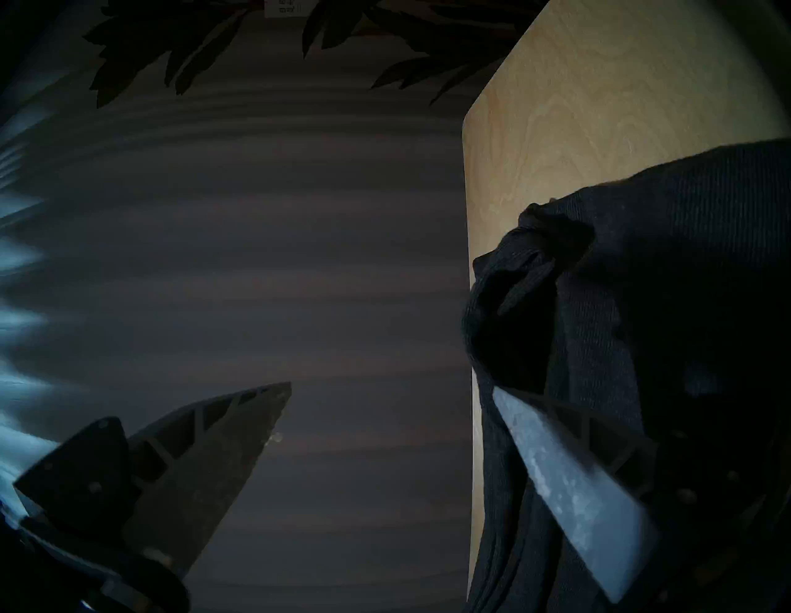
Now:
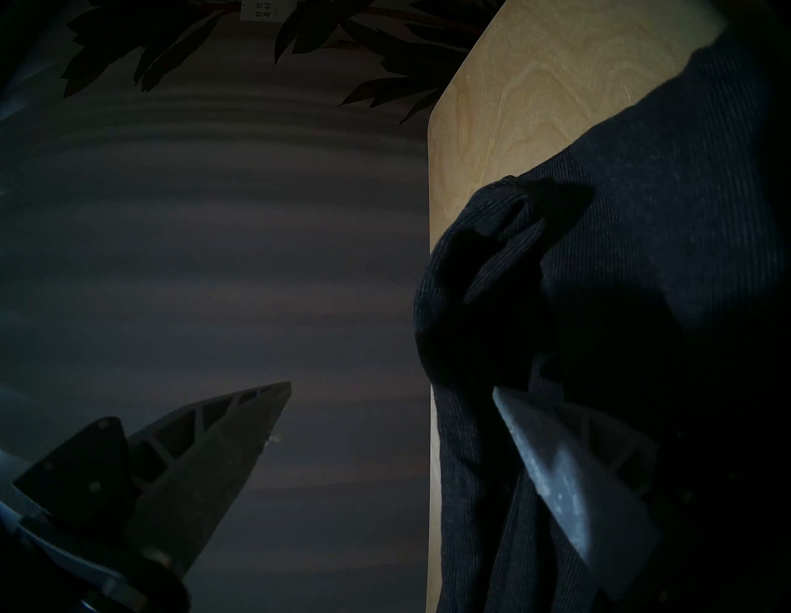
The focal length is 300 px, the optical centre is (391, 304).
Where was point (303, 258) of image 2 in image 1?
[346, 243]
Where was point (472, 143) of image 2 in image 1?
[504, 157]
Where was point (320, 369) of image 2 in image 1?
[368, 344]
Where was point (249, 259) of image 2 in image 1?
[297, 248]
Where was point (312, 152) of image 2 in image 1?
[347, 139]
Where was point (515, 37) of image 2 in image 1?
[540, 67]
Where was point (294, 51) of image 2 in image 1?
[324, 45]
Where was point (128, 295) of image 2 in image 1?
[190, 287]
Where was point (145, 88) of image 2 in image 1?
[179, 91]
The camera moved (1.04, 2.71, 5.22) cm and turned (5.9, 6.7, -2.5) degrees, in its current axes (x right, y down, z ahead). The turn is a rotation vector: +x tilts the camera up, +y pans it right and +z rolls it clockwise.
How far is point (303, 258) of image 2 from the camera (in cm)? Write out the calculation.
In image 1: (346, 243)
Lens distortion: small
Without the rotation = (346, 243) rotated by (-5.9, -6.7, 2.5) degrees = (312, 271)
Disparity in y = 271 - 258 = 13 px
Pixels from centre = 271 - 304 = -33 px
Depth = (focal length * move down - pixels from centre * move ahead) / disparity = (300 * 2.71 - (-33) * 5.22) / 13 = (813 - (-172.26)) / 13 = 985.26 / 13 = 75.8 cm
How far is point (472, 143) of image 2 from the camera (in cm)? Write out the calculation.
In image 1: (504, 157)
Lens distortion: small
Without the rotation = (504, 157) rotated by (-5.9, -6.7, 2.5) degrees = (467, 202)
Disparity in y = 202 - 143 = 59 px
Pixels from centre = 202 - 304 = -102 px
Depth = (focal length * move down - pixels from centre * move ahead) / disparity = (300 * 2.71 - (-102) * 5.22) / 59 = (813 - (-532.44)) / 59 = 1345.44 / 59 = 22.8 cm
